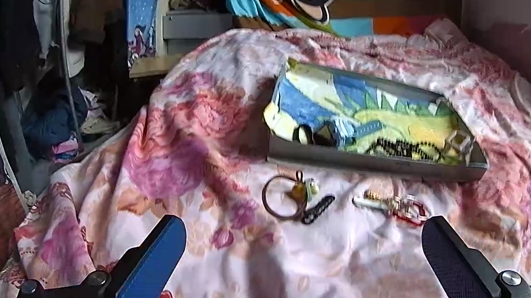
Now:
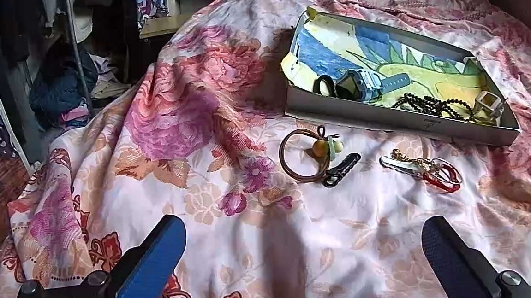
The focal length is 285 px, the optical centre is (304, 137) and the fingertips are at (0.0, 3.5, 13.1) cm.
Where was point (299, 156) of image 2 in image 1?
[280, 198]
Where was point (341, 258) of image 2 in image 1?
[316, 283]
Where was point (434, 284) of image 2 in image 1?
out of view
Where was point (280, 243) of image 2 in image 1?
[263, 272]
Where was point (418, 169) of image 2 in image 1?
[388, 208]
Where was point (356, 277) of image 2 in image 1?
out of view
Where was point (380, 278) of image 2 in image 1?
out of view
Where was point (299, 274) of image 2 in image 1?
[280, 297]
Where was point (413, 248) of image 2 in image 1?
[381, 275]
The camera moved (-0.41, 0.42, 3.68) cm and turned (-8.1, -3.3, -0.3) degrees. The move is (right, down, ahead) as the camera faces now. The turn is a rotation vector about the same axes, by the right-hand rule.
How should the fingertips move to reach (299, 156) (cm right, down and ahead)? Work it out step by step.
In image 1: (280, 198)
Lens distortion: small
Corrected for the turn = (280, 198) rotated by (8.1, 3.3, 0.3) degrees = (297, 157)
Disparity in x = 297 - 299 = -2 px, too small to triangulate
Depth by eye ≈ 27.6 cm
Right of the camera = (x - centre x) · depth / focal length = (299 - 304) · 27.6 / 285 = -0.5 cm
Down from the camera = (y - centre y) · depth / focal length = (156 - 137) · 27.6 / 285 = 1.8 cm
From the fingertips = (right, down, depth) - fingertips = (-0.5, 1.8, 27.6) - (0.0, 3.5, 13.1) = (-0.5, -1.7, 14.5) cm
Is that point where the fingertips would close? no
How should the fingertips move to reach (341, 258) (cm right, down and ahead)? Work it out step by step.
In image 1: (316, 283)
Lens distortion: too large to triangulate
Depth by eye ≈ 17.4 cm
Right of the camera ≈ 2.4 cm
Down from the camera ≈ 7.9 cm
From the fingertips = (right, down, depth) - fingertips = (2.4, 7.9, 17.4) - (0.0, 3.5, 13.1) = (2.4, 4.4, 4.3) cm
Is that point where the fingertips would close? no
